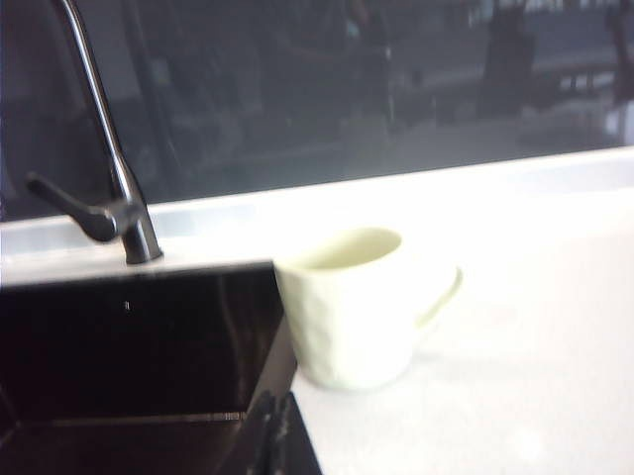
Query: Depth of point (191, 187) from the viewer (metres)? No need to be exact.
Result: 0.65 m.
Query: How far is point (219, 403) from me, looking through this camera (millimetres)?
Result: Estimated at 558 mm.
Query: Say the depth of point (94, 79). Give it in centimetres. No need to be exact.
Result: Its depth is about 53 cm.
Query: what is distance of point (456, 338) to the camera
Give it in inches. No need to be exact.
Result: Around 13 in.
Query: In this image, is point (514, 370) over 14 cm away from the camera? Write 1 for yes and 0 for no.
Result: 1
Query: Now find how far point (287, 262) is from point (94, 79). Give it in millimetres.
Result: My estimate is 390 mm.
